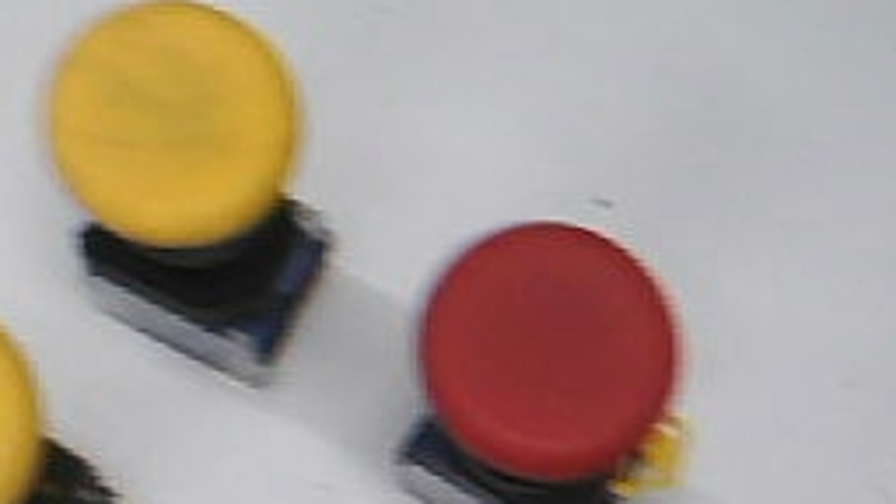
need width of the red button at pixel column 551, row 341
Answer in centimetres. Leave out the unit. 3.6
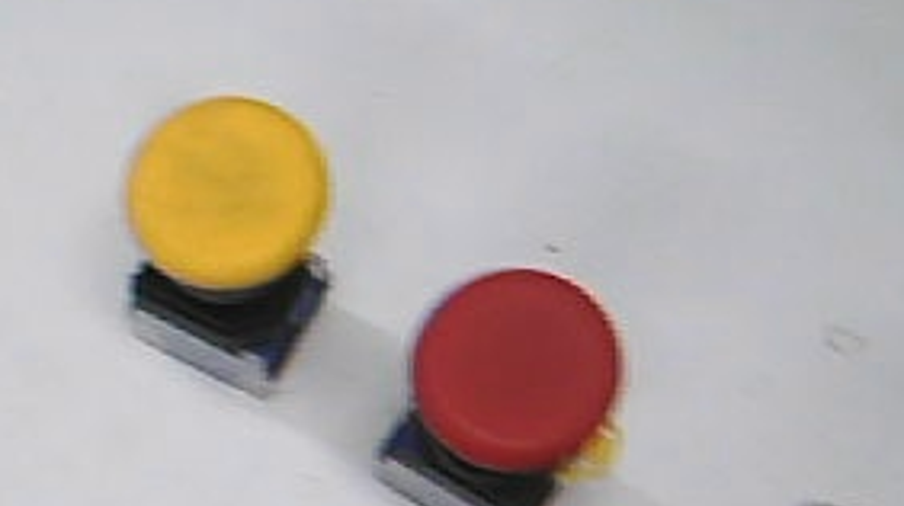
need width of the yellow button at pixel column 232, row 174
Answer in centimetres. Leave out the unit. 3.6
